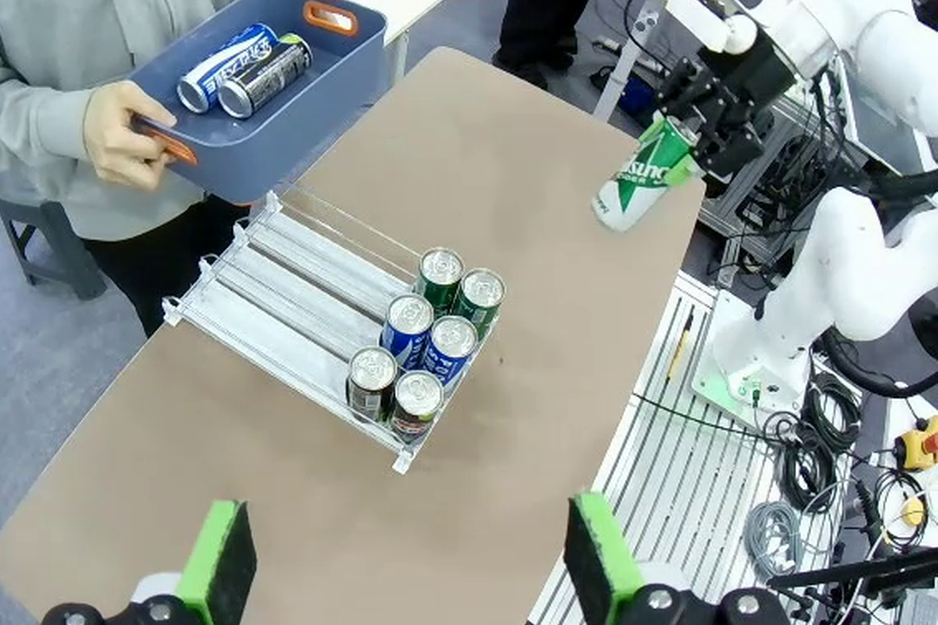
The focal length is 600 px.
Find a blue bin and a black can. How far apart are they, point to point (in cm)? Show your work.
Blue bin: pixel (230, 156), depth: about 52.5 cm
Black can: pixel (373, 367), depth: about 63.4 cm
Difference across the image: about 24.1 cm
Depth difference = 63.4 - 52.5 = 10.9 cm
Straight-line distance = sqrt(difference across the image^2 + depth difference^2) = sqrt(24.1^2 + 10.9^2) = 26.5 cm
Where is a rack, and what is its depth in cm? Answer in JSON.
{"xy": [296, 296], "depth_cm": 79.6}
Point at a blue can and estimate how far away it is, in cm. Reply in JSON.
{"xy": [197, 90], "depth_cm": 59.3}
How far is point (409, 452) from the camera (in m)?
0.70
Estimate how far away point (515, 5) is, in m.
2.17
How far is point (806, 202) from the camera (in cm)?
188.6
